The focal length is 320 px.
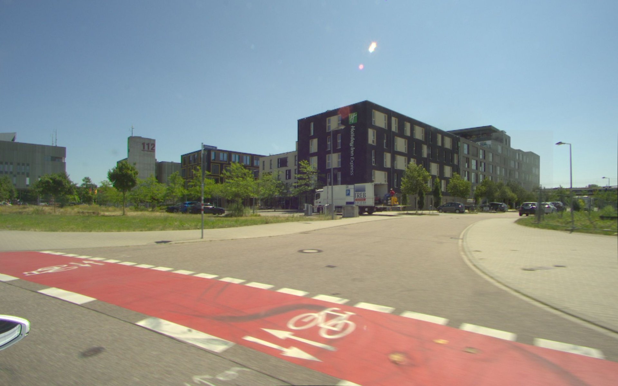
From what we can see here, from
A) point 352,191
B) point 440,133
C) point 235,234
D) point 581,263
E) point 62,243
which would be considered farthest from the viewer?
point 440,133

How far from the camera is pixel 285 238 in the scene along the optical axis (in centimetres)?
1357

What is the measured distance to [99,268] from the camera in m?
7.23

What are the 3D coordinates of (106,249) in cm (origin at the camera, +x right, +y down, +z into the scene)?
(-652, 156, 1017)

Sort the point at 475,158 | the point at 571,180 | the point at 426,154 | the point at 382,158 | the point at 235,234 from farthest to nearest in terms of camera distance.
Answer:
the point at 475,158 > the point at 426,154 > the point at 382,158 > the point at 571,180 > the point at 235,234

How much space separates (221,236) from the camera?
13950mm

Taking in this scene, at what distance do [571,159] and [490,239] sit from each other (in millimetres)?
26943

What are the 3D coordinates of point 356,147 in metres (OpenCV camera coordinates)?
(7.25, -7.70, 48.98)

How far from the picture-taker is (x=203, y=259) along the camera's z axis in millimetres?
8211

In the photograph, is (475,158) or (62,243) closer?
(62,243)

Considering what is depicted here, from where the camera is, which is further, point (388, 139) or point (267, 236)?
point (388, 139)

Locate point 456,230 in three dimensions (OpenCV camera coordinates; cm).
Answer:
(875, 179, 1880)

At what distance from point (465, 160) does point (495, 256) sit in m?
73.4

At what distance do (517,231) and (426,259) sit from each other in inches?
429

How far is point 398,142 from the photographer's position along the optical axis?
5380 centimetres

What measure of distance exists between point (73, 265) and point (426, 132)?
6184 cm

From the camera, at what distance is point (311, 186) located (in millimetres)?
46576

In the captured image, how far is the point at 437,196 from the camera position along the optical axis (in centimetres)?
5741

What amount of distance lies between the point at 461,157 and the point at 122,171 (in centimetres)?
6731

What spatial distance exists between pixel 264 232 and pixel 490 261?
35.5 feet

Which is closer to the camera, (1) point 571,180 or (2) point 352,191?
(2) point 352,191

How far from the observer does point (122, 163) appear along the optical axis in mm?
34996

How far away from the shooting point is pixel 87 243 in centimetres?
1149
